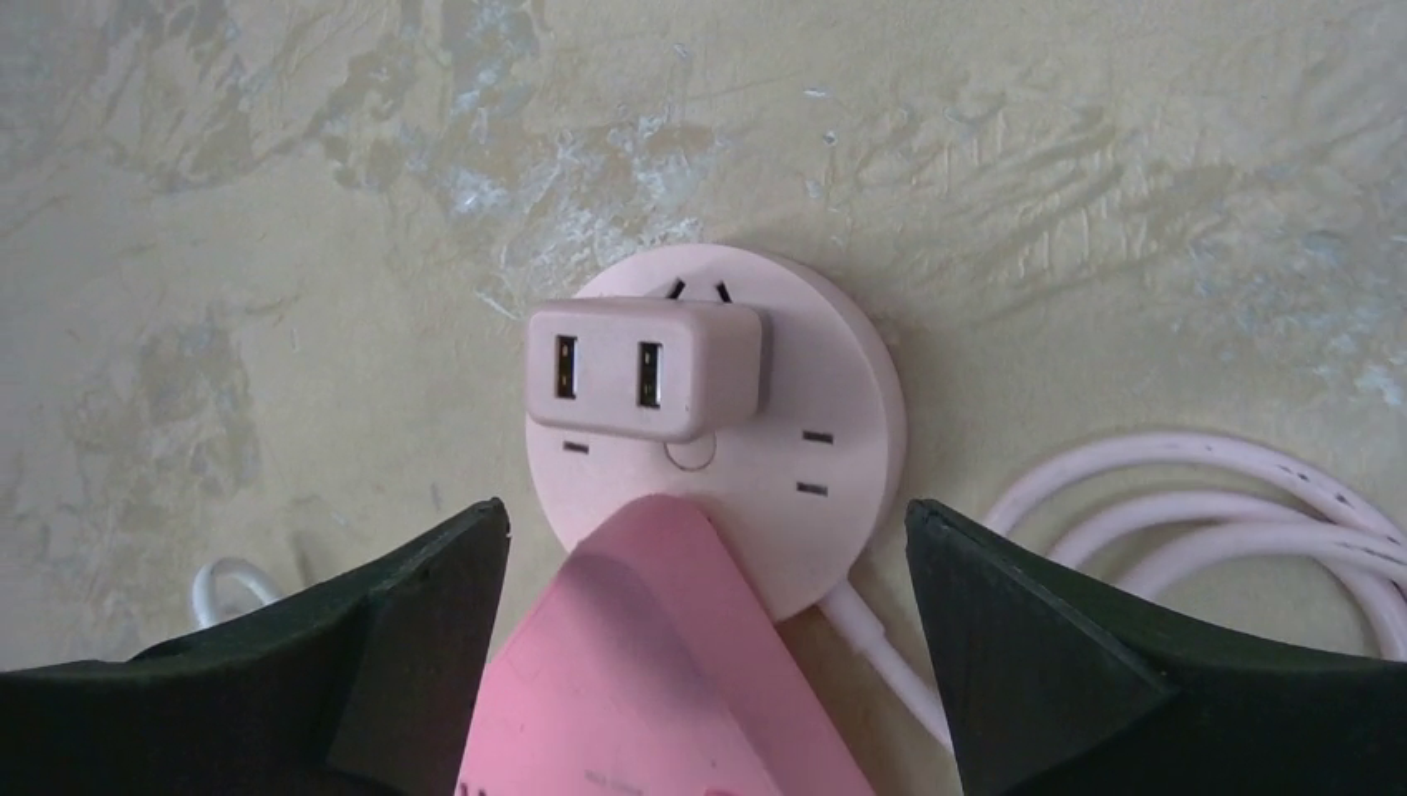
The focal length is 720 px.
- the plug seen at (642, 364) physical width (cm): 2.8
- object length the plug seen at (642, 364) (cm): 5.3
